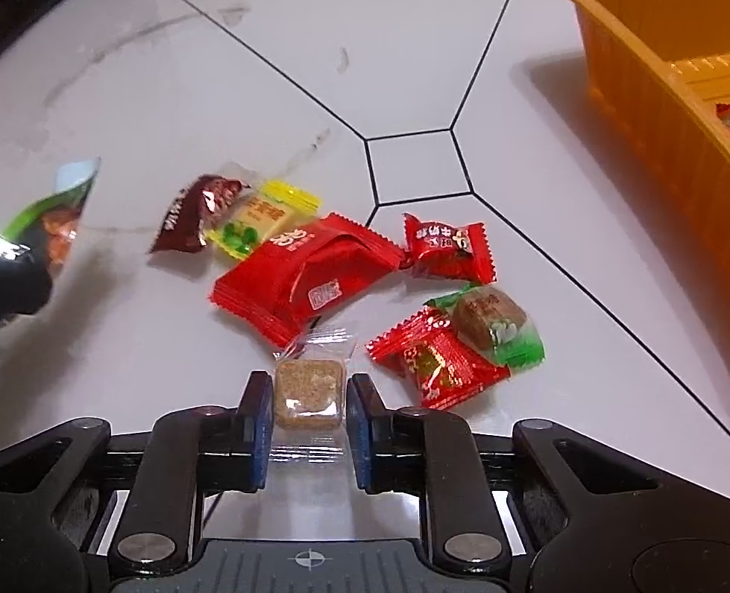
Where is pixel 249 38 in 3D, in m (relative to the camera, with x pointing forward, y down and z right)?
(0.342, -0.174, -0.076)

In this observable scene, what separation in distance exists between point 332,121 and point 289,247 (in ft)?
0.362

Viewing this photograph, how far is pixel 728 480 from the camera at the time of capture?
6.80 inches

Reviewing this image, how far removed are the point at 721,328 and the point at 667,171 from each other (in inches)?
3.18

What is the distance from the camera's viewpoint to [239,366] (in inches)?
8.51

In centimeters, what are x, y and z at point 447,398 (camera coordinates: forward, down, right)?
(18.3, 3.4, 2.8)

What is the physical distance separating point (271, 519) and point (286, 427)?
7.0 cm

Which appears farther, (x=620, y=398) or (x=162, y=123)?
(x=162, y=123)

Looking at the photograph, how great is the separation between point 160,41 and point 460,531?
1.285 feet

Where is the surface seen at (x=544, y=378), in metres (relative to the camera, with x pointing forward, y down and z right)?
(0.204, 0.032, 0.069)

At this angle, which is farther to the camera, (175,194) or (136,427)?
(175,194)

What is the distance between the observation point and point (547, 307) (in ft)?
0.721

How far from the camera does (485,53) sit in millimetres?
312

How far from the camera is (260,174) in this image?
0.885 ft

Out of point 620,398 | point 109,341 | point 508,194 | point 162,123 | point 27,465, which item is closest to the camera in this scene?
point 27,465

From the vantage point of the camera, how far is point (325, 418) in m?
0.133

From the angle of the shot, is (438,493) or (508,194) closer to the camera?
(438,493)

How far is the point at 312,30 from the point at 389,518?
0.301 meters

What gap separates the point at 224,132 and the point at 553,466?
0.865 ft

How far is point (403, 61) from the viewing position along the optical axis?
0.312 meters

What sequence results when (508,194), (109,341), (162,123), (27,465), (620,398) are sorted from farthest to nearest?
1. (162,123)
2. (508,194)
3. (109,341)
4. (620,398)
5. (27,465)

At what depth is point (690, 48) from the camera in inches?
11.47

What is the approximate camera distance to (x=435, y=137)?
0.275 metres
